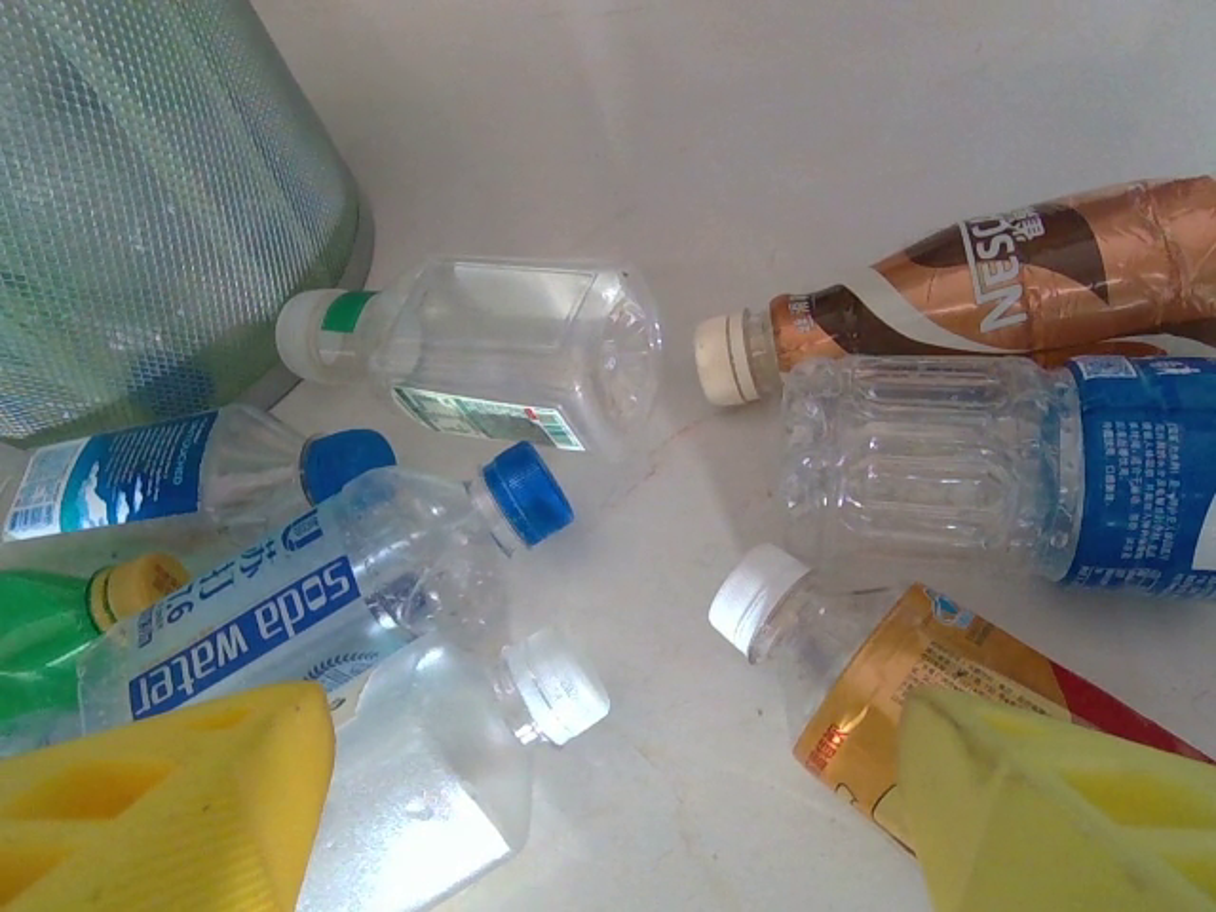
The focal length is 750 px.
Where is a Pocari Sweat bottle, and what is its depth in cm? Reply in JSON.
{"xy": [1070, 474], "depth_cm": 18.0}
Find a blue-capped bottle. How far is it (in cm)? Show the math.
Location: (390, 561)
Edges: (80, 695), (562, 491)
Apparent size = sqrt((562 - 80)^2 + (695 - 491)^2) = 523 px
Real size: about 15.9 cm
Depth = focal length * real size / apparent size = 750 * 15.9 / 523 = 22.8 cm
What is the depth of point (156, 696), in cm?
21.6
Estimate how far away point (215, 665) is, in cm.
21.7
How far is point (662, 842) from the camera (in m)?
0.217
